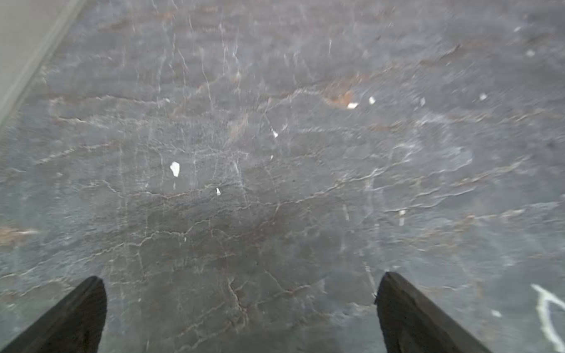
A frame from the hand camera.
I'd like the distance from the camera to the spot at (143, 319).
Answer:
Roughly 14.8 cm.
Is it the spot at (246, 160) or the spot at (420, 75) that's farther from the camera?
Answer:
The spot at (420, 75).
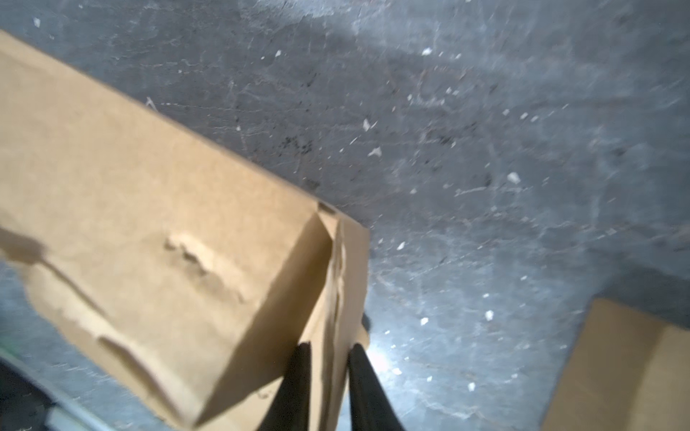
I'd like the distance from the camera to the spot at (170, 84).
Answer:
Roughly 26.1 cm.
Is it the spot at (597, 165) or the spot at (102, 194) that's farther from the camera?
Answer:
The spot at (597, 165).
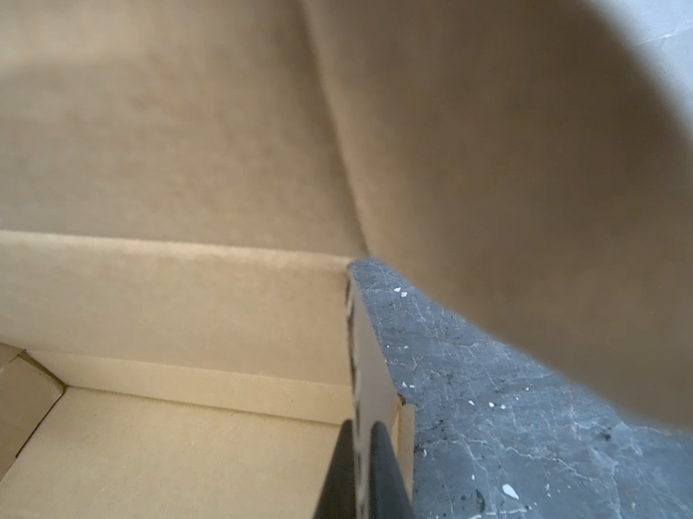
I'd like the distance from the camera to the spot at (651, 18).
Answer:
Roughly 30.7 cm.
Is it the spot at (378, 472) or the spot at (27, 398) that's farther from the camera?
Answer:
The spot at (27, 398).
